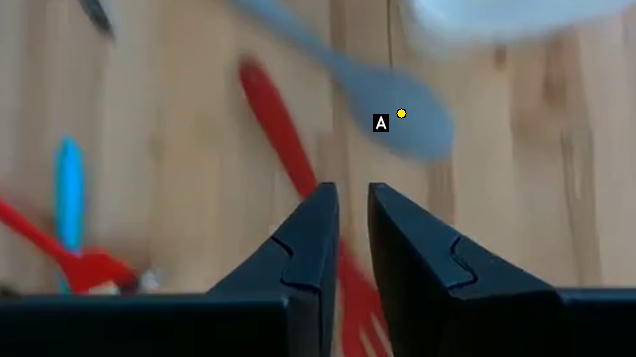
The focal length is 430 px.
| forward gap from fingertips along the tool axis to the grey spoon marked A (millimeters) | 210 |
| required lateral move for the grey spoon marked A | right |
